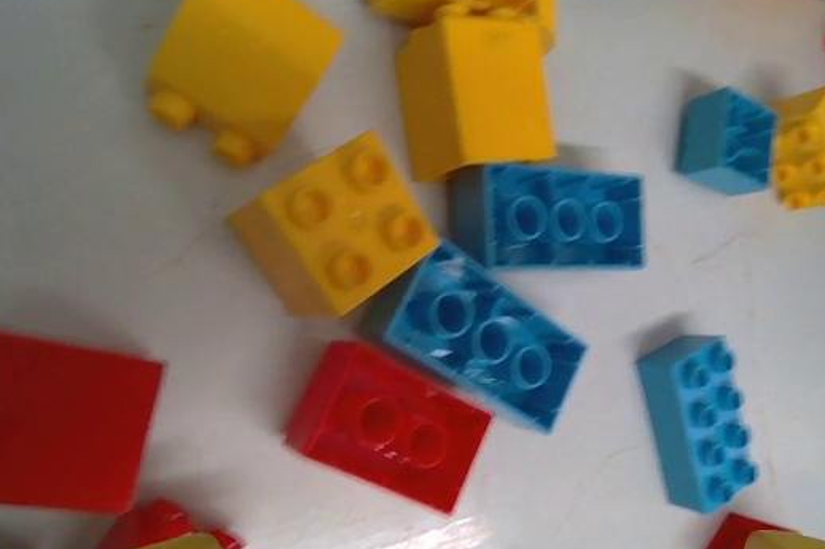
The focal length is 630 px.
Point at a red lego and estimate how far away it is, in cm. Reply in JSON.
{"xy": [54, 414], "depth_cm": 11.9}
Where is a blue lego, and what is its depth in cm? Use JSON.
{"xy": [692, 397], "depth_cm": 23.3}
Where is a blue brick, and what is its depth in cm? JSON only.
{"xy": [523, 215], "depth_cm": 19.0}
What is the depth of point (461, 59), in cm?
16.3
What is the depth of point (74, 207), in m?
0.14
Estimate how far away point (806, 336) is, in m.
0.31
